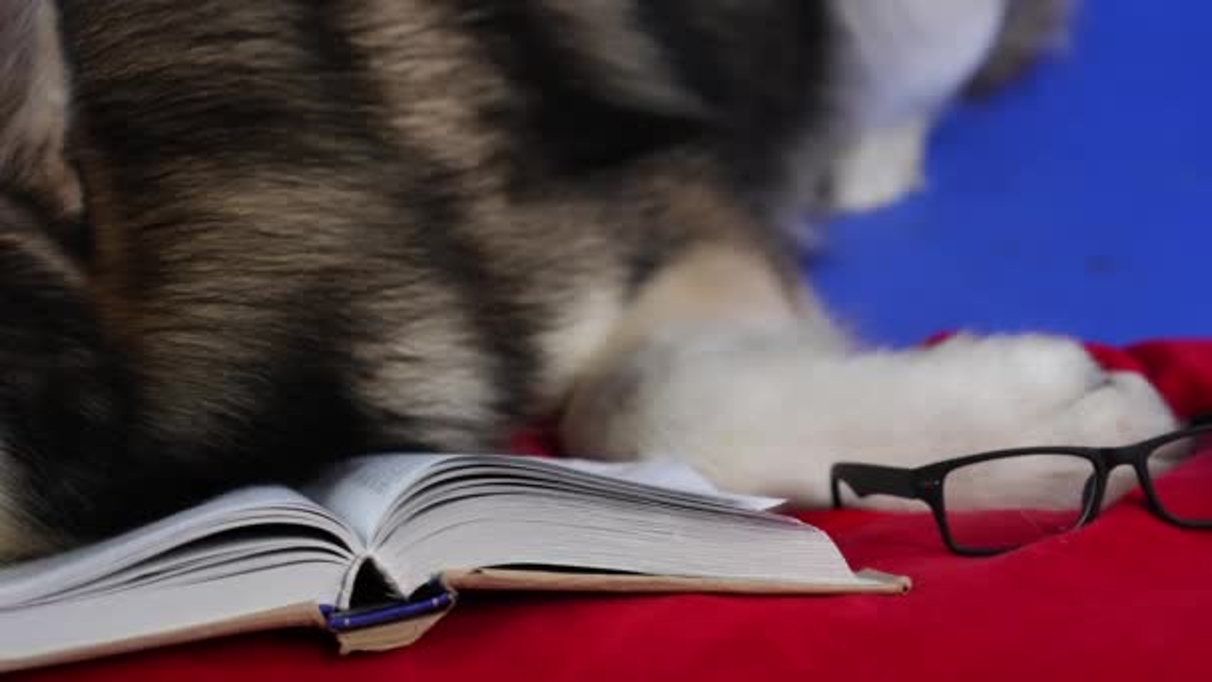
lens-to-glasses lens at (1017, 499) distance (m): 0.758
lens-to-point (788, 379) distance (m): 0.796
lens-to-point (622, 555) distance (m): 0.649
lens-to-point (126, 158) distance (m): 0.727
